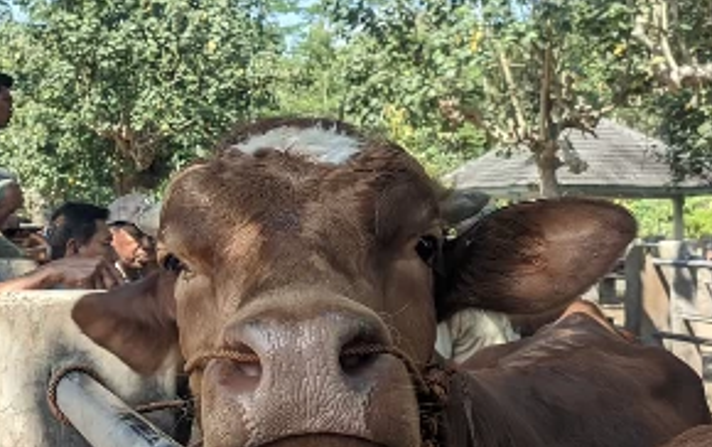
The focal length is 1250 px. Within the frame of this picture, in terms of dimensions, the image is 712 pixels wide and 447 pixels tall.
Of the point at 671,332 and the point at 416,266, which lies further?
the point at 671,332

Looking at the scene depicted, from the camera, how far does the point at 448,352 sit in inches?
193

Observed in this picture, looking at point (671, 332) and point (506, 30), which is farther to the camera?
point (506, 30)

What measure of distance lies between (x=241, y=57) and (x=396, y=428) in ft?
82.7

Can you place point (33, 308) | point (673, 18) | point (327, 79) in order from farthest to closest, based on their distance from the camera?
1. point (327, 79)
2. point (673, 18)
3. point (33, 308)

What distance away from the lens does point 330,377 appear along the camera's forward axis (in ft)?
6.44

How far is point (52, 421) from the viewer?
8.07 ft

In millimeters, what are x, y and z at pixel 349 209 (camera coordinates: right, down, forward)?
(-13, -27, 2440)

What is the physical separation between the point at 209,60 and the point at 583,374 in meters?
22.8

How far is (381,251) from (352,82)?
2299 centimetres

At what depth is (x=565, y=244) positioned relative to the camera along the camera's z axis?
2.95 meters

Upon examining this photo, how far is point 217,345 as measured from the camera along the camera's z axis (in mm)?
2216

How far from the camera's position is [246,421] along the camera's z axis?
1.99 meters

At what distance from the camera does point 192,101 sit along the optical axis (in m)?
26.0

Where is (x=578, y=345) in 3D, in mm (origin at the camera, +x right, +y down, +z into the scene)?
(793, 434, 4625)

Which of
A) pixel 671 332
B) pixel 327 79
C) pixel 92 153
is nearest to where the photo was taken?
pixel 671 332

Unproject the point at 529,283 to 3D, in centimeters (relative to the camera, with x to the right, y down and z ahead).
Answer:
(39, 14, 292)

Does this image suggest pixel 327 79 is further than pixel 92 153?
Yes

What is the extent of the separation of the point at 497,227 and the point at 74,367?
1.03 meters

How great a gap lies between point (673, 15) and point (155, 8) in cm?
1107

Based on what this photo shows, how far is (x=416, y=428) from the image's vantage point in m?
2.11

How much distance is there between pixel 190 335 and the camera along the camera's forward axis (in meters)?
2.51

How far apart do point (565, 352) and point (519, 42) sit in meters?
17.1
